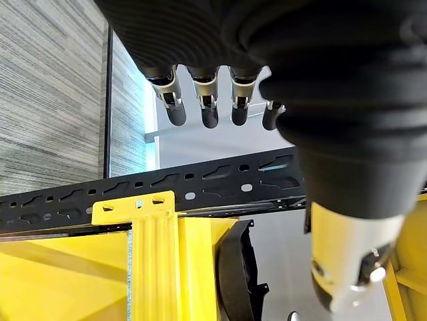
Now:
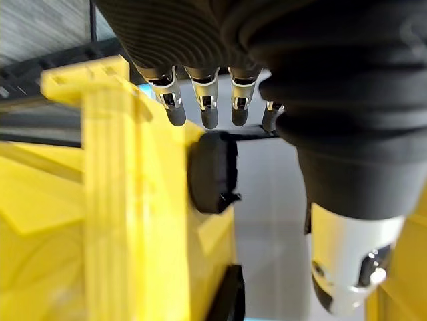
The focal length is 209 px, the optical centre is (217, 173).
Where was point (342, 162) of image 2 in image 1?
on the gripper
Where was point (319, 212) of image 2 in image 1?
on the gripper
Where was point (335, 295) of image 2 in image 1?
on the gripper
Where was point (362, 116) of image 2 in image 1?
on the gripper
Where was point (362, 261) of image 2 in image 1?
on the gripper
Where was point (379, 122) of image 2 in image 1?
on the gripper
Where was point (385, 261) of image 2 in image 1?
on the gripper
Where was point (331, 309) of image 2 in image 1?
on the gripper
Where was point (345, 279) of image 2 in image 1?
on the gripper
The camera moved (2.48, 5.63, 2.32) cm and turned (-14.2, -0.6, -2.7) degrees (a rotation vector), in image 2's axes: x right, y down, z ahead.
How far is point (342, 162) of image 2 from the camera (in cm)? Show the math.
Same point in image 1: it moves with the camera, so can't triangulate
Depth ≈ 5.0 cm
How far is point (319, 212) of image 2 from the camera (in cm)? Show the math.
Same point in image 1: it moves with the camera, so can't triangulate
Depth ≈ 6.2 cm
